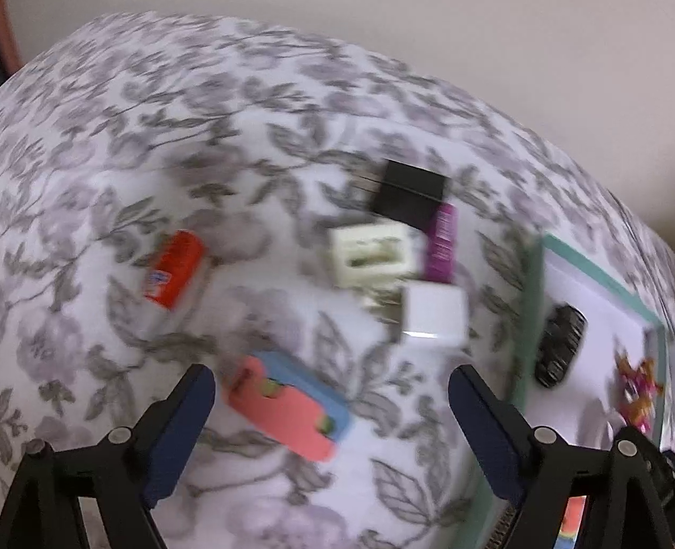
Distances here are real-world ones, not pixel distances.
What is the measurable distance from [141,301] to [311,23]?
44.0cm

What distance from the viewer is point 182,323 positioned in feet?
0.633

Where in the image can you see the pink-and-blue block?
(286, 402)

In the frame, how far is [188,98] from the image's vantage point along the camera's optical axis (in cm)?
28.3

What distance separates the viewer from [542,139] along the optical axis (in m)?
0.359

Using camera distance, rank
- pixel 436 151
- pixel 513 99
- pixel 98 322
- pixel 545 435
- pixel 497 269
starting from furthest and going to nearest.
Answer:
1. pixel 513 99
2. pixel 436 151
3. pixel 497 269
4. pixel 98 322
5. pixel 545 435

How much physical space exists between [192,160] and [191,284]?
0.116 m

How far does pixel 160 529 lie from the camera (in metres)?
0.133

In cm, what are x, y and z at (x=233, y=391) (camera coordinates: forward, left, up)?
(16.4, 5.7, -6.4)

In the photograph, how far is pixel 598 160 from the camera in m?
0.351

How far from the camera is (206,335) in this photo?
19.3 centimetres

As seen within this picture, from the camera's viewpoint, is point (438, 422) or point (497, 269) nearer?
point (438, 422)

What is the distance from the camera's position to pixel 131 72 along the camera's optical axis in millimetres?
299

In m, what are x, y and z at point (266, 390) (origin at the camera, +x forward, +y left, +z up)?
(0.168, 0.039, -0.063)

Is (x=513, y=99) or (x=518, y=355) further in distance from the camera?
(x=513, y=99)

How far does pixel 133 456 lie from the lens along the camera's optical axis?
0.193ft

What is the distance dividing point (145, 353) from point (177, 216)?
0.105 meters

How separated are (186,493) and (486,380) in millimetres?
214
